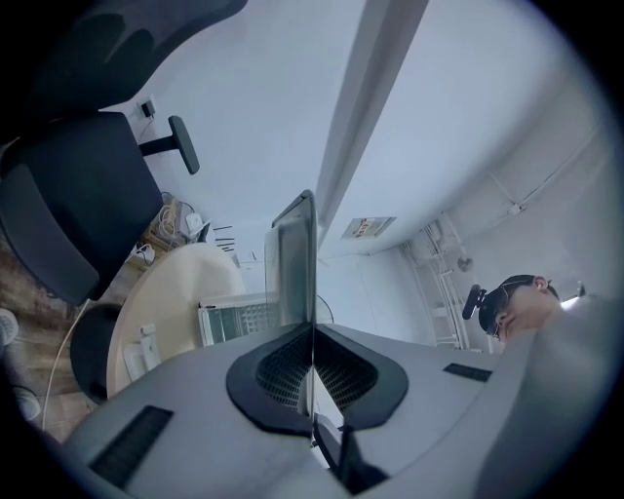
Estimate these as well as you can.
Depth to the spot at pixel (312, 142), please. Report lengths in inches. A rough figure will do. ~31 inches
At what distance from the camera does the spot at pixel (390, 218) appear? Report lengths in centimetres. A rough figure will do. ~157 centimetres
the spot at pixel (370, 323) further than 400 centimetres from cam no
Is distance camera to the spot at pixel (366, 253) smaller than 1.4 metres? no
